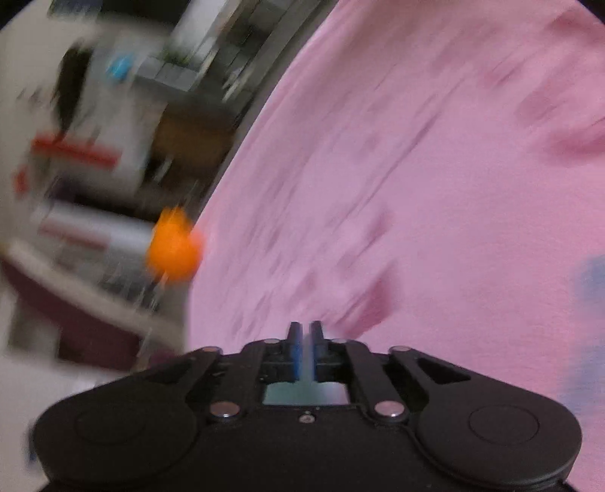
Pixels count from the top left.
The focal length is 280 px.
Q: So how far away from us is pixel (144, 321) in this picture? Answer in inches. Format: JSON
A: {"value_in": 18.0}
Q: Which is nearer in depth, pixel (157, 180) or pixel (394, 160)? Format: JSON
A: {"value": "pixel (394, 160)"}
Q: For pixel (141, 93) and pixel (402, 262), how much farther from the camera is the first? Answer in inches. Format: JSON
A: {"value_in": 60.6}
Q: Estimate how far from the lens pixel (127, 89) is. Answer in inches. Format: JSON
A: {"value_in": 63.1}
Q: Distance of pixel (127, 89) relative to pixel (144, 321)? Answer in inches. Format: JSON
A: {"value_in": 87.2}
